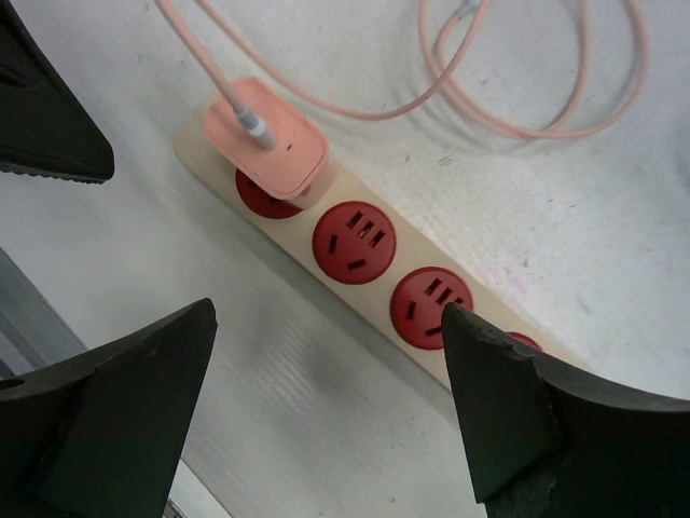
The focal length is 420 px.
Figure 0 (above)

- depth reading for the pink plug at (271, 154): 14.1 cm
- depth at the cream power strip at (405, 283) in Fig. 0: 18.6 cm
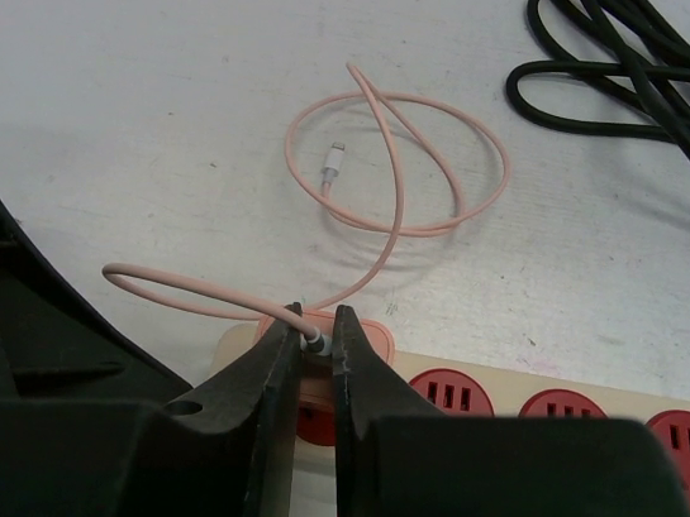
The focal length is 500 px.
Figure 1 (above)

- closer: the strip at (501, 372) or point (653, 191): the strip at (501, 372)
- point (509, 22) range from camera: 31.2 cm
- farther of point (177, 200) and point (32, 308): point (177, 200)
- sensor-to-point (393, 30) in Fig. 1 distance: 30.8 cm
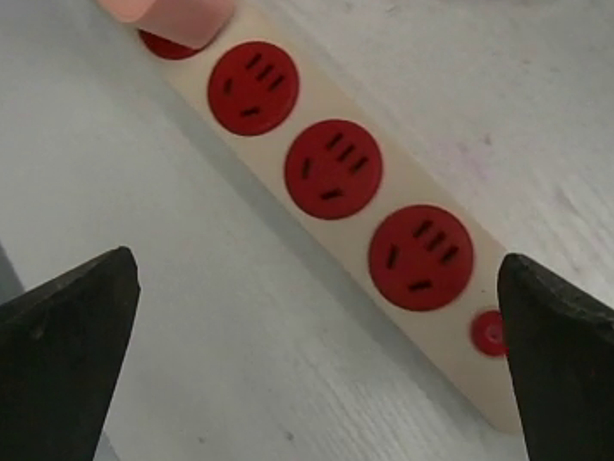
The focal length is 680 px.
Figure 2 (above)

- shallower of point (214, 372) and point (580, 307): point (580, 307)
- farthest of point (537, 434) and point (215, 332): point (215, 332)
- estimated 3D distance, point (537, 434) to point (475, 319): 10.8 cm
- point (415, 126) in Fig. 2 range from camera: 26.7 cm
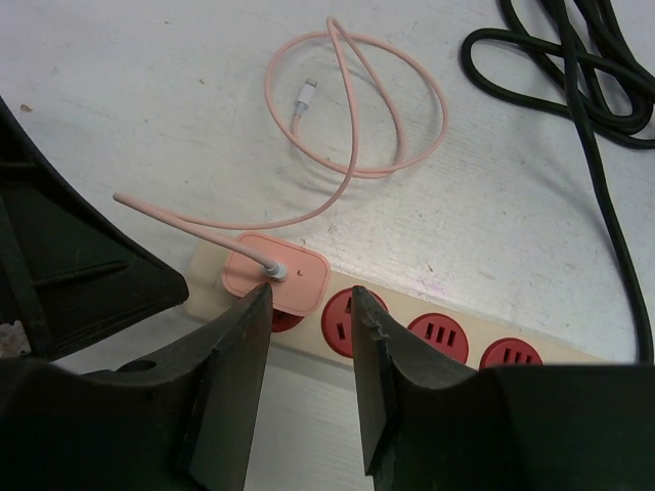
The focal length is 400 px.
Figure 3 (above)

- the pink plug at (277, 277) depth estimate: 15.8 cm
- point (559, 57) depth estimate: 28.2 cm
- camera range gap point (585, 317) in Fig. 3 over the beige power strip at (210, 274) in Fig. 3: 5.0 cm
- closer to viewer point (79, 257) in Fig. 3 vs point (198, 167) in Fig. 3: point (79, 257) in Fig. 3
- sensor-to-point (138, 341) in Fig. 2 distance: 29.3 cm
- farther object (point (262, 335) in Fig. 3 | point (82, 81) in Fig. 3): point (82, 81) in Fig. 3
